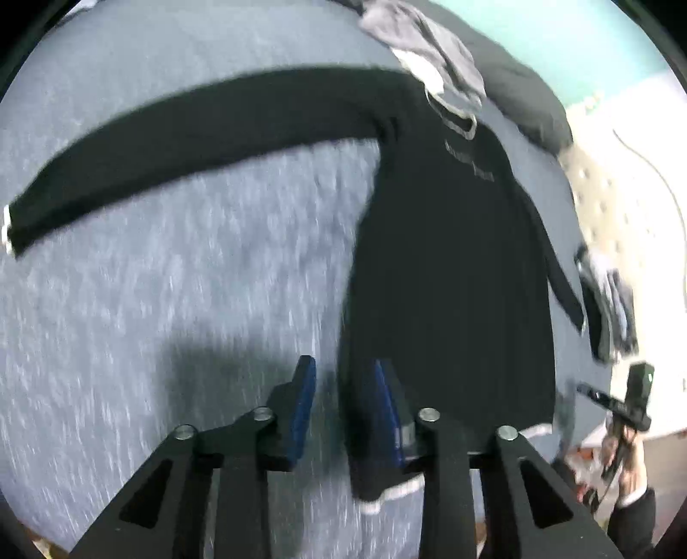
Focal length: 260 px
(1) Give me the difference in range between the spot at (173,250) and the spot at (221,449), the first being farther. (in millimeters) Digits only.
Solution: 106
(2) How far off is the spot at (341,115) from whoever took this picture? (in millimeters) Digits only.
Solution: 275
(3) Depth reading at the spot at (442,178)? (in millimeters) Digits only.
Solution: 349
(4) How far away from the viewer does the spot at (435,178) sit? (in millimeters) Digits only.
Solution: 338
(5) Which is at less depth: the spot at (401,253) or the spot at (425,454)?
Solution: spot at (425,454)
